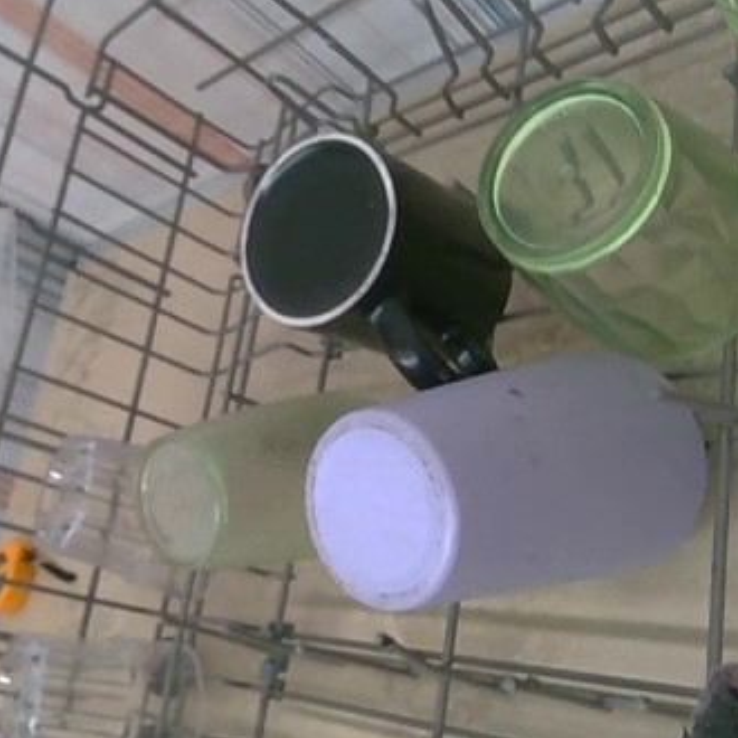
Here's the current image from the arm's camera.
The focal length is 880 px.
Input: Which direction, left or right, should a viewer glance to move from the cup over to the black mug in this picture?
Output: left
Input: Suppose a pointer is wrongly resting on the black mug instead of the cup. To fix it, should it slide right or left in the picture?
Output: right
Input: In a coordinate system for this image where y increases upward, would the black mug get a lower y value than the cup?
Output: no
